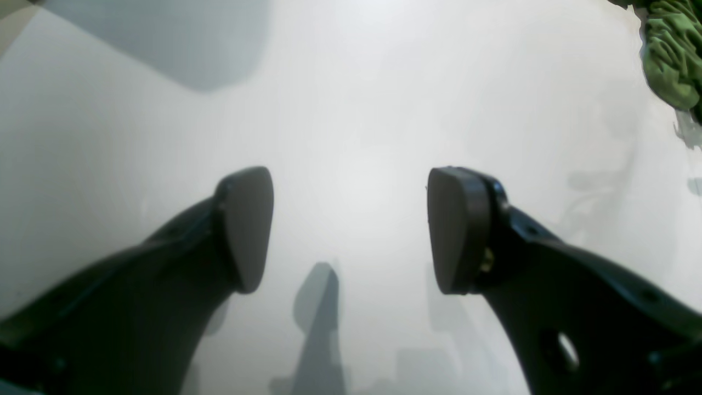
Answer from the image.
The t-shirt at x=671, y=60 appears at a camera distance of 0.28 meters.
The point at x=488, y=257 appears at a camera distance of 0.08 meters.
A string stretched from the point at x=34, y=139 to the point at x=681, y=266 would measure 0.50 meters.
In this image, the depth of the point at x=408, y=156 is roughly 0.23 meters.
The point at x=351, y=67 lies at roughly 0.25 meters from the camera.
The picture puts the point at x=394, y=221 at a depth of 0.22 meters.
Of the point at x=681, y=266 and the point at x=34, y=139, the camera is farther from the point at x=681, y=266.
The point at x=26, y=280 appears at a camera distance of 0.18 meters.
